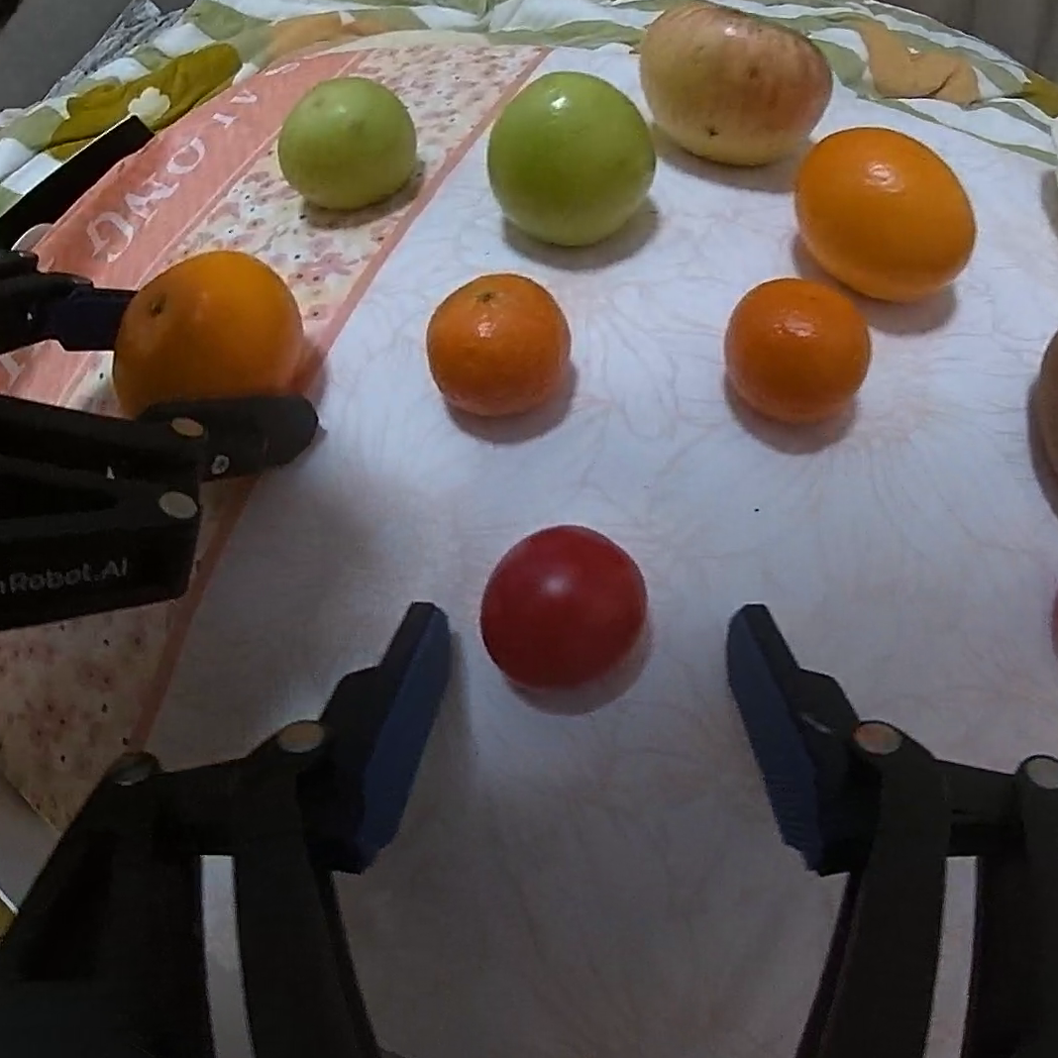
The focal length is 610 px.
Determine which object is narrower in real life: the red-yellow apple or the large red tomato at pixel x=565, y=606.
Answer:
the large red tomato
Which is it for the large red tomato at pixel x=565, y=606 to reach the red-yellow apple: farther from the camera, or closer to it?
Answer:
farther
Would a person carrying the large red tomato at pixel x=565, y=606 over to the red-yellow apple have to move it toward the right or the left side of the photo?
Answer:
right
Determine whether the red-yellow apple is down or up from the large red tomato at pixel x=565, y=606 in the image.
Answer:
up
